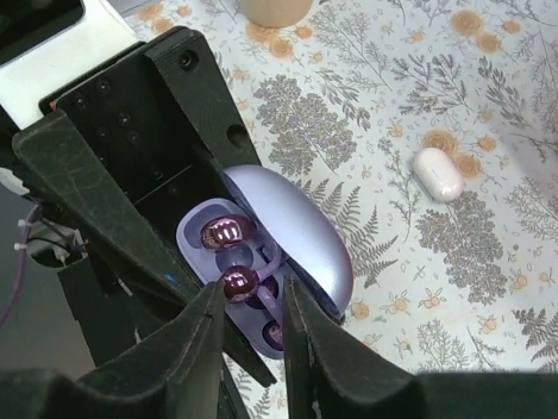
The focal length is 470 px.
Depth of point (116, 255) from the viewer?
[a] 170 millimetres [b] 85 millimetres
[a]
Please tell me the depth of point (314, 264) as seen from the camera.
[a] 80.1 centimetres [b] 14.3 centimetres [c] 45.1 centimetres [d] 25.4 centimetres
[b]
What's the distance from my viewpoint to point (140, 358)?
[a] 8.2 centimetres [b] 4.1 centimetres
[a]
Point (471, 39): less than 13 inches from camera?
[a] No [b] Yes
[a]
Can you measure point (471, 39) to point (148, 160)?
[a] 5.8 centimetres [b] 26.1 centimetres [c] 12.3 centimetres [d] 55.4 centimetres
[d]
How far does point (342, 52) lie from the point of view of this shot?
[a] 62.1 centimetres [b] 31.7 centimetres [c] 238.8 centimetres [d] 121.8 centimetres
[a]
